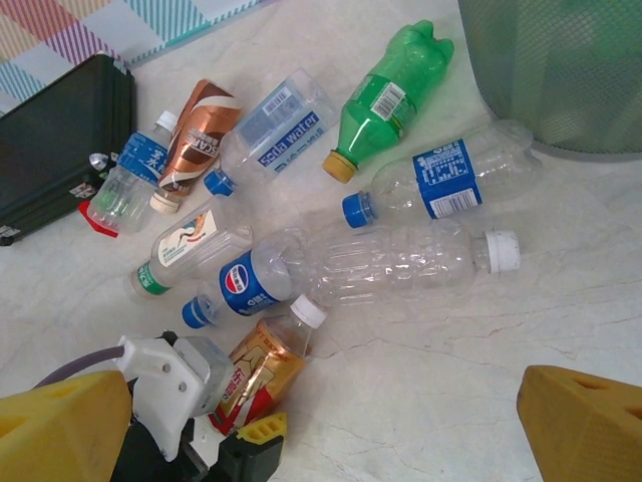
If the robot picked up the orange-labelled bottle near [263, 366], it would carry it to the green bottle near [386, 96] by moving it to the right in the frame.
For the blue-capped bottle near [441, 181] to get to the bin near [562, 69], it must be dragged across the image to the right.
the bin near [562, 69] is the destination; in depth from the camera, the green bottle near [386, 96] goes closer
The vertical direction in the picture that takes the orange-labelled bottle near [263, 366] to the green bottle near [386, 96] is up.
